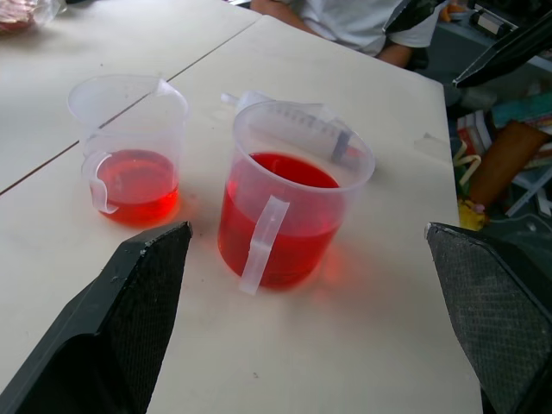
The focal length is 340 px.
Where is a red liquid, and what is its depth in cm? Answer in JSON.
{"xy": [141, 197], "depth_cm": 24.6}
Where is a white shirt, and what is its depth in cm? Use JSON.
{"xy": [354, 23], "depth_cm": 92.5}
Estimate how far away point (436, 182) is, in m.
0.406
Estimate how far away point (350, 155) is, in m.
0.244
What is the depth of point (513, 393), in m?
0.063
